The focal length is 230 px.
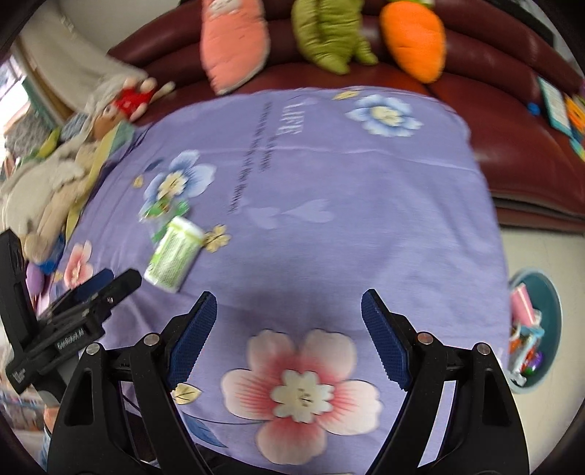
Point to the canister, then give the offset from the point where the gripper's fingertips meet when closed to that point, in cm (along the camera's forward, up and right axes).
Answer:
(174,254), offset (11.2, 1.4, -13.6)

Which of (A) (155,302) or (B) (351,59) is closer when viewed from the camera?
(A) (155,302)

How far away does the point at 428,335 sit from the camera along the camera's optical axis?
0.070 metres

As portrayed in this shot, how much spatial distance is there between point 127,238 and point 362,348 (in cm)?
41.0

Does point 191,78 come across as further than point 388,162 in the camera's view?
Yes

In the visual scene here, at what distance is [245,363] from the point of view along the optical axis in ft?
0.696

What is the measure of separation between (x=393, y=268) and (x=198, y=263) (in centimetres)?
24.0

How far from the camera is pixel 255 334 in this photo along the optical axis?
22.5 centimetres

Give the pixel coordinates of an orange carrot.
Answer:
(415, 38)

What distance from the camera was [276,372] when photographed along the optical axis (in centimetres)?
20.3

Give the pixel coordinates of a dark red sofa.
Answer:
(505, 154)

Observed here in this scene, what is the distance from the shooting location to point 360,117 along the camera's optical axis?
1.151 ft

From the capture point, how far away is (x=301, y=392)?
7.48 inches

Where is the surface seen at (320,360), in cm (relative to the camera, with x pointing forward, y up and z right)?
(20.2, -12.6, 3.2)

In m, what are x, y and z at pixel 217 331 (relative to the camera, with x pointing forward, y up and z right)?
(0.234, -0.110, -0.082)

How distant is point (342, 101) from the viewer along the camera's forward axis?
382mm

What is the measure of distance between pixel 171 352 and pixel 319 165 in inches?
11.86

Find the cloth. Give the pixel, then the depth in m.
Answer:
(347, 205), 0.277 m

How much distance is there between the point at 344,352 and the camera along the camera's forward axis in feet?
0.657

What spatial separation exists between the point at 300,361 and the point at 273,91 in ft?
1.670

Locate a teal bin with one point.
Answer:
(536, 329)

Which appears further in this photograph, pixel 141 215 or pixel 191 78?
pixel 191 78
